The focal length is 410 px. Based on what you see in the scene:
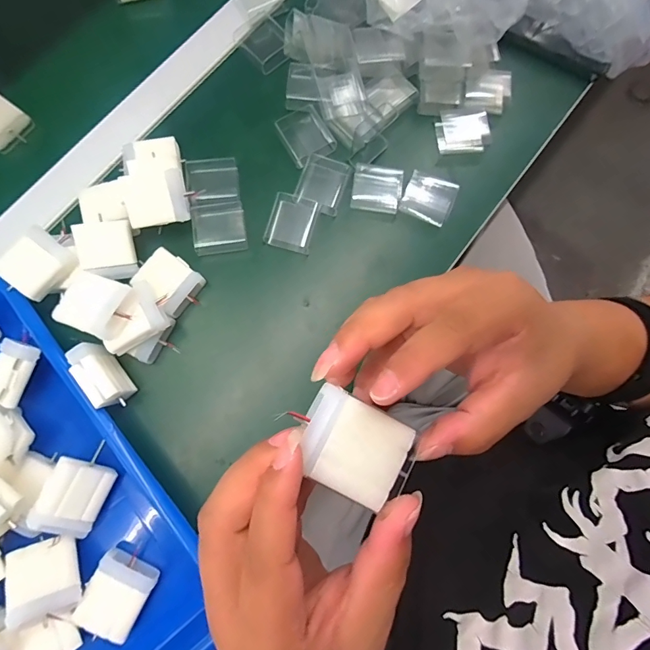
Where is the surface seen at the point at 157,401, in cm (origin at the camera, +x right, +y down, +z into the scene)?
(-13.7, 6.1, 33.3)

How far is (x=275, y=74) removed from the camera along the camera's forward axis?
384mm

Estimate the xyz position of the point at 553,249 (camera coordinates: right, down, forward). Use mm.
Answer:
(663, -223, 1188)

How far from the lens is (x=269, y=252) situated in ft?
1.185

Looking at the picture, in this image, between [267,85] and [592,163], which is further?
[592,163]

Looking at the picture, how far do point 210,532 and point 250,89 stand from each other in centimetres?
37.5

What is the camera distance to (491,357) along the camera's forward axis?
203 millimetres

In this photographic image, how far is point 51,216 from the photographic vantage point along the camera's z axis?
1.103 ft

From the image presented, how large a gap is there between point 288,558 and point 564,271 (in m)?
1.260

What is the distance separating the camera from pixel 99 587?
0.292 meters

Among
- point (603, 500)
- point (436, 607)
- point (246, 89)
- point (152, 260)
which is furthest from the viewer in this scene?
point (246, 89)

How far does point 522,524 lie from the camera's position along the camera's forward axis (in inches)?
10.71

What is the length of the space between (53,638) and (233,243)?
312 millimetres

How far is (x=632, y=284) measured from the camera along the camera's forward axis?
119.6cm

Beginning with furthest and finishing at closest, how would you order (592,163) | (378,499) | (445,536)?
(592,163) → (445,536) → (378,499)

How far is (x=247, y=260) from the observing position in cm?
36.1

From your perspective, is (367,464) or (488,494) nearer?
(367,464)

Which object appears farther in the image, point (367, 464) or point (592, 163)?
point (592, 163)

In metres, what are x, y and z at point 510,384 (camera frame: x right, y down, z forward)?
(0.088, 0.028, 0.197)

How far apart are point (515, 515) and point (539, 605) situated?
61 millimetres

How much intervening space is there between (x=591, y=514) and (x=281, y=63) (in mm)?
431

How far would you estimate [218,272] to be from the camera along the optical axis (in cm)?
35.8

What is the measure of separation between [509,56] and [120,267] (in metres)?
0.424
